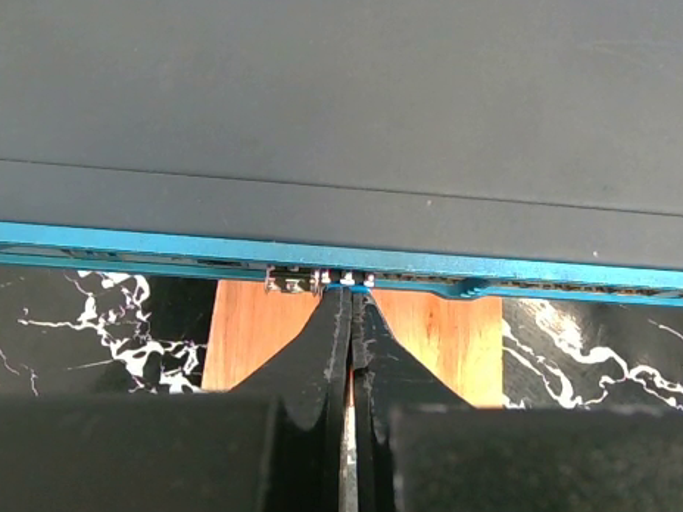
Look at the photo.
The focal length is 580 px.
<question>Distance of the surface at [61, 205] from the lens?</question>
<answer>It's about 13.8 centimetres away.</answer>
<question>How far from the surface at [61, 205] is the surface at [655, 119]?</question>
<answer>They're about 16.4 centimetres apart.</answer>
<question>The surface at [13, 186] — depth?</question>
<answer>The depth is 13.8 centimetres.</answer>
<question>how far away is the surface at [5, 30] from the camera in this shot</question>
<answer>It's about 14.7 centimetres away.</answer>
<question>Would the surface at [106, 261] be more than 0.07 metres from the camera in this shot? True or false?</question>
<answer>True</answer>
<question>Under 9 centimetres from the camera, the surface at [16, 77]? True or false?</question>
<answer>False</answer>
